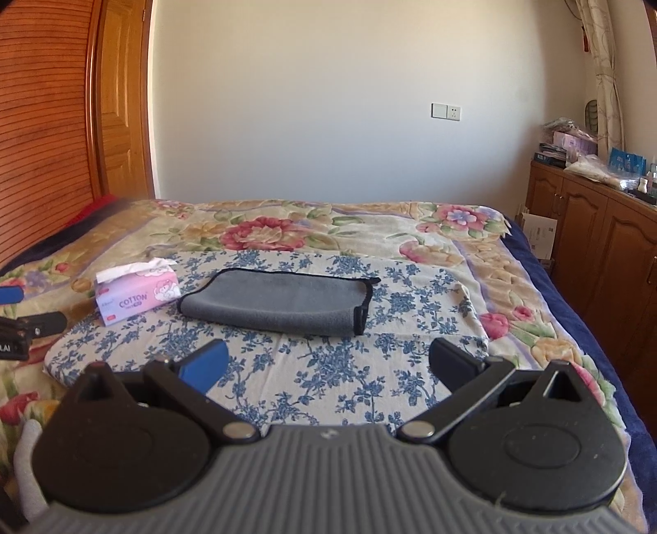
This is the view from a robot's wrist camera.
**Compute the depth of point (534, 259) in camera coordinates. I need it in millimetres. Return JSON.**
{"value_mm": 735}

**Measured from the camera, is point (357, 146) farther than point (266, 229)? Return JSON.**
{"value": true}

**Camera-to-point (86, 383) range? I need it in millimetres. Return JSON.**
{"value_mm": 63}

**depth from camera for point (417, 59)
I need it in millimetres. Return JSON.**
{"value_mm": 1375}

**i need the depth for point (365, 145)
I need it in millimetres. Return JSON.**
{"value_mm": 1657}

